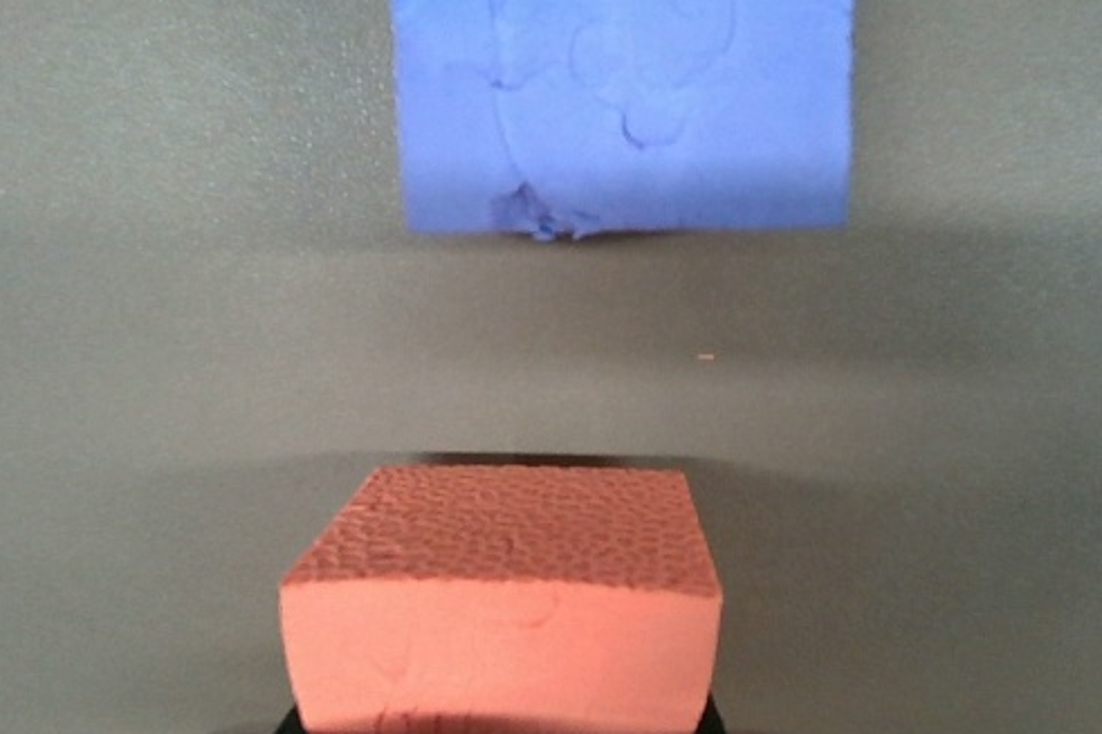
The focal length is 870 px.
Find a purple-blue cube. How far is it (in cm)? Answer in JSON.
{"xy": [620, 30], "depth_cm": 11.3}
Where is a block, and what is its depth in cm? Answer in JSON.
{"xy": [501, 627], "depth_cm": 11.8}
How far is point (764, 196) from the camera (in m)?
0.117
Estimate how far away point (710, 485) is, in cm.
18.7
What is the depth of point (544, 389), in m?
0.183
